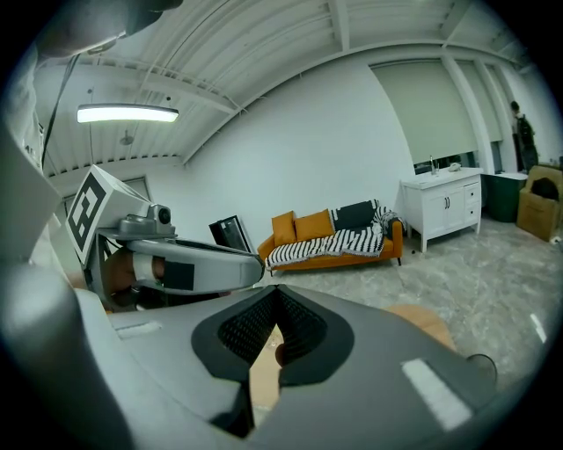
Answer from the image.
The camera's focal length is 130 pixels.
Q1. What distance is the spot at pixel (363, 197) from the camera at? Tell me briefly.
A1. The depth of the spot at pixel (363, 197) is 64.5 inches.

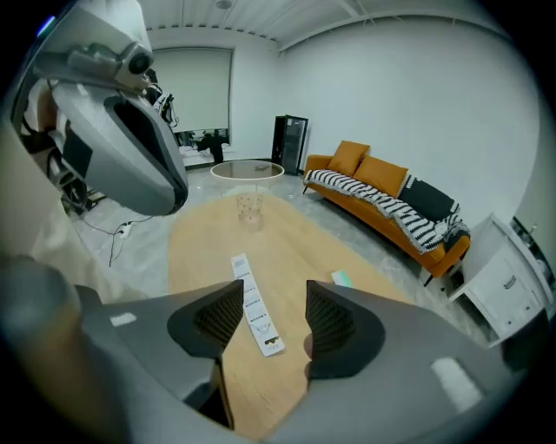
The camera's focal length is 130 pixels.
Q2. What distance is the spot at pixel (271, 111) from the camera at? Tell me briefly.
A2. The depth of the spot at pixel (271, 111) is 98.6 inches.

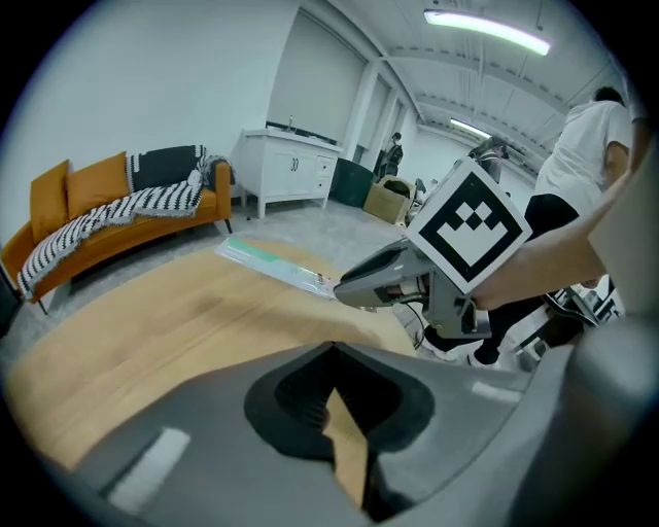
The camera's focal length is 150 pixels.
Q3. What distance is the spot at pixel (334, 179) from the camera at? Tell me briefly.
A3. The depth of the spot at pixel (334, 179) is 95.8 inches.

